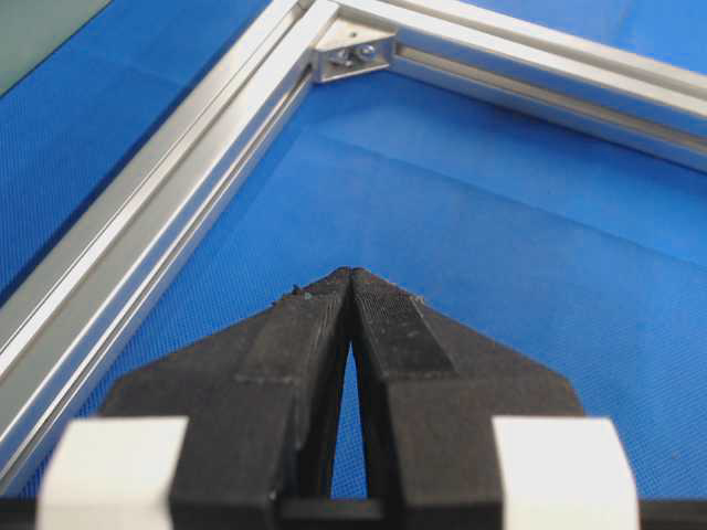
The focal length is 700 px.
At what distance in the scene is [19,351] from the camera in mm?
217

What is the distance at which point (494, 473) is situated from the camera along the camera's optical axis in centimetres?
6.3

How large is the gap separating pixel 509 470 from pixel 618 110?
0.288 m

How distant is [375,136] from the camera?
0.316m

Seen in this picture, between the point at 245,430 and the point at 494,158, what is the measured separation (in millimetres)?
263

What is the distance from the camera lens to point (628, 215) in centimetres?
29.6

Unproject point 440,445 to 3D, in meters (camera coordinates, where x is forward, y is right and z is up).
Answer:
(0.066, 0.009, -0.018)

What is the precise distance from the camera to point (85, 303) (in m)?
0.228

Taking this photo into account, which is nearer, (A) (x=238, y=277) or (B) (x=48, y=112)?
(A) (x=238, y=277)

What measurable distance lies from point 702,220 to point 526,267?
0.086 m

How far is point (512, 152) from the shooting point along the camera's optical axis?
31.6cm

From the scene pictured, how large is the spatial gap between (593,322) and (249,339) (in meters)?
0.199

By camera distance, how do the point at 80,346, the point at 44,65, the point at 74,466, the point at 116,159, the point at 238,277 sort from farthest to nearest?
the point at 44,65 > the point at 116,159 > the point at 238,277 > the point at 80,346 > the point at 74,466

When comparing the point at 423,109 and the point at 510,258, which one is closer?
the point at 510,258

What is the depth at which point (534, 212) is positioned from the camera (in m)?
0.294

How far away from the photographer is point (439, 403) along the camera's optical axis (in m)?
0.072

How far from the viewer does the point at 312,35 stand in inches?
12.31

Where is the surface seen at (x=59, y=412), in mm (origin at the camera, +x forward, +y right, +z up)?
(221, -89, -48)

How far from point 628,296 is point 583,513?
8.99 inches

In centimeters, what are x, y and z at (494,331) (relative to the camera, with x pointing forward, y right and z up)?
(25.7, 5.6, -2.6)

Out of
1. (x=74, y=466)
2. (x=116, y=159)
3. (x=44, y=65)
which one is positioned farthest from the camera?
(x=44, y=65)

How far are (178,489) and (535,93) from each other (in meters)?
0.297

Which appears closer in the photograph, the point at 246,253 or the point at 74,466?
the point at 74,466
